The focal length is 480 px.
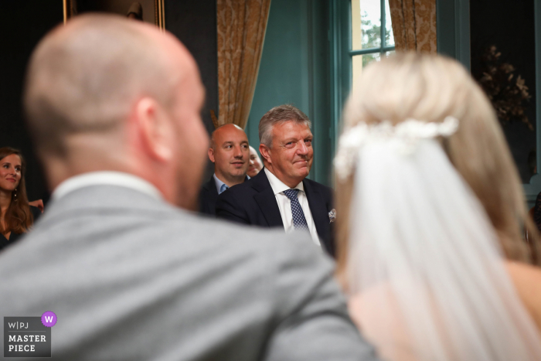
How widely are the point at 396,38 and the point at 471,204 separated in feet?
15.1

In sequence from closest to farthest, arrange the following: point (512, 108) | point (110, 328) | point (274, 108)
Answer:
point (110, 328) < point (274, 108) < point (512, 108)

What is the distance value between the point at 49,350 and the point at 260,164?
5094 millimetres

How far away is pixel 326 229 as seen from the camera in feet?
11.1

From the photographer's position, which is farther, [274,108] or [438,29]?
[438,29]

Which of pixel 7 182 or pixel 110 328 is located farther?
pixel 7 182

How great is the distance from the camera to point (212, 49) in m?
6.15

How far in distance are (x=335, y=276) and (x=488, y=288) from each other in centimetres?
29

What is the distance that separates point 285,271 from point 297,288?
3cm

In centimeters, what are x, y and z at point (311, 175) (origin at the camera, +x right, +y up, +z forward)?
(52, 6, 600)

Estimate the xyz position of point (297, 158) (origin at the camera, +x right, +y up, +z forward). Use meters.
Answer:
(0.20, 0.16, 3.52)

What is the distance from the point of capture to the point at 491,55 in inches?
188

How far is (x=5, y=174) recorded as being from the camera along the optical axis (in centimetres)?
404

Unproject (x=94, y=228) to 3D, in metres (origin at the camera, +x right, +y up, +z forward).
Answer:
(-0.24, -0.07, 0.65)

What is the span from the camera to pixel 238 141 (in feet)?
16.5

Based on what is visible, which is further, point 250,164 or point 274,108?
point 250,164

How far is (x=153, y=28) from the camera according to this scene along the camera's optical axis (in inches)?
33.5

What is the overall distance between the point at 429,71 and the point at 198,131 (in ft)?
1.70

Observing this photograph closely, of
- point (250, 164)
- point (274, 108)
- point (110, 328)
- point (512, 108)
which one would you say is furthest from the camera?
point (250, 164)

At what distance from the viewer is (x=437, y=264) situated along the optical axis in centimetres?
89

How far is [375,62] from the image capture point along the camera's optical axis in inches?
42.3

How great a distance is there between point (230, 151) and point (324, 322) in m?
4.36

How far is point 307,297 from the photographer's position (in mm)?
645
